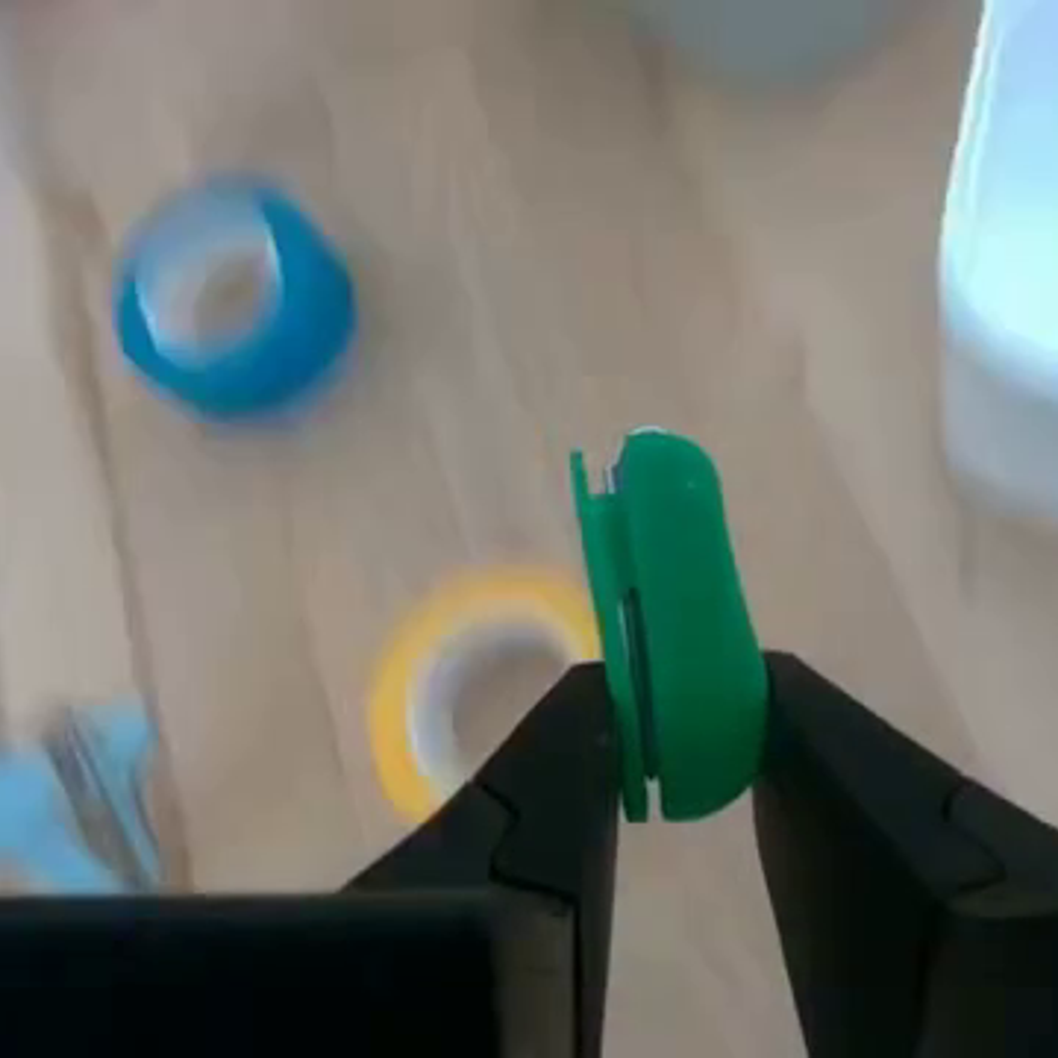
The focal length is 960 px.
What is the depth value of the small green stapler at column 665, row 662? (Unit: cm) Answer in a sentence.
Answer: Looking through the camera, the small green stapler at column 665, row 662 is about 9.1 centimeters away.
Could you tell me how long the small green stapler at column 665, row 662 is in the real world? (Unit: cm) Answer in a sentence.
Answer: At its longest, the small green stapler at column 665, row 662 measures roughly 3.8 centimeters.
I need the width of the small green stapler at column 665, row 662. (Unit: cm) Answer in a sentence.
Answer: The span of the small green stapler at column 665, row 662 from edge to edge is 1.4 centimeters.
